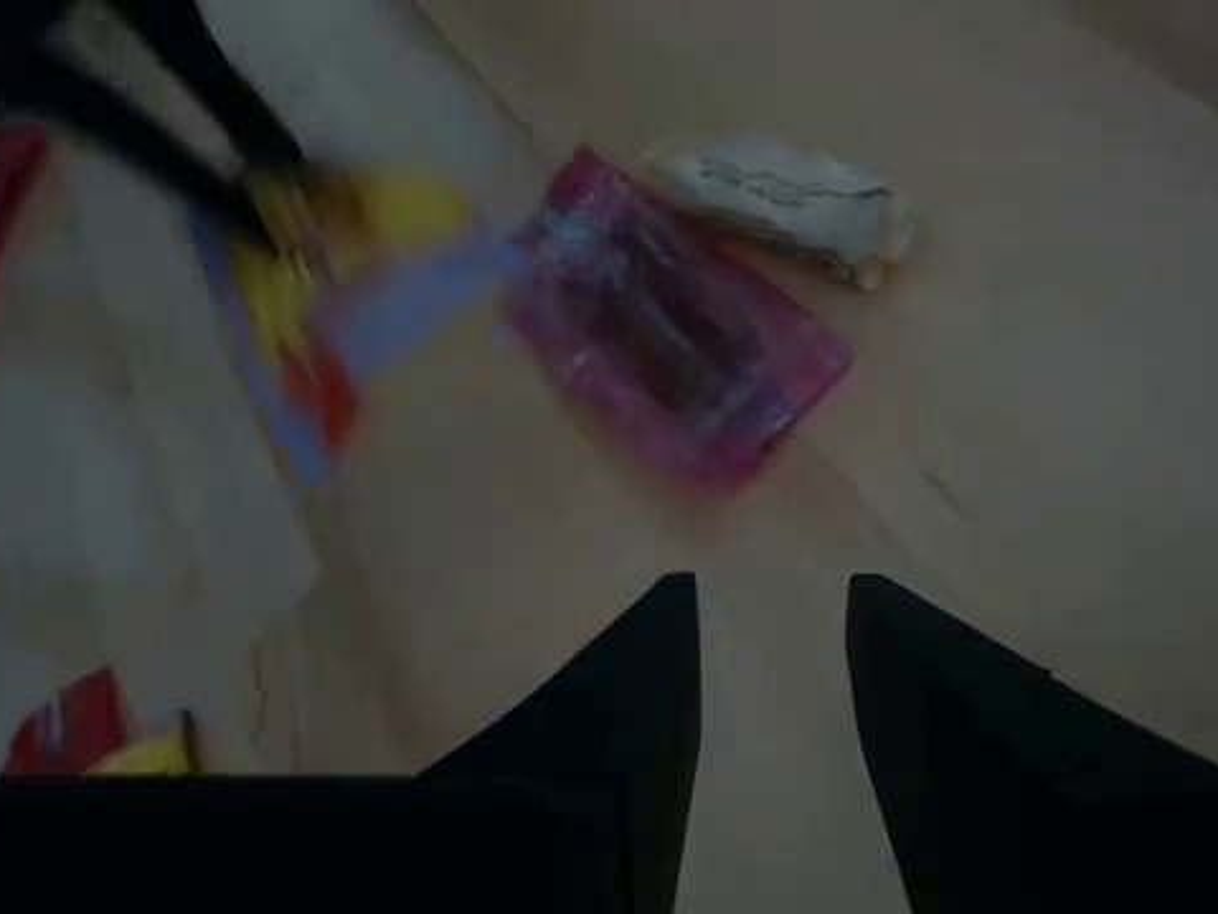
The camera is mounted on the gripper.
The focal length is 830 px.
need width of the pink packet approx. 0.053 m
